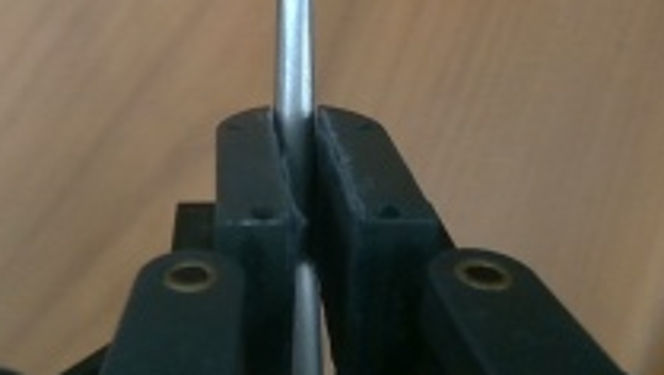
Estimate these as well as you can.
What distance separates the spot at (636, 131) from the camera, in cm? 19.0 cm
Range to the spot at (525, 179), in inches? 7.0 in
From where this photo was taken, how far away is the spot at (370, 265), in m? 0.069 m
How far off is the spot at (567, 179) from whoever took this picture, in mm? 182 mm
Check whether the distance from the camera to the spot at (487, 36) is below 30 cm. Yes
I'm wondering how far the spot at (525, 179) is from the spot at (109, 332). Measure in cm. 10.6 cm
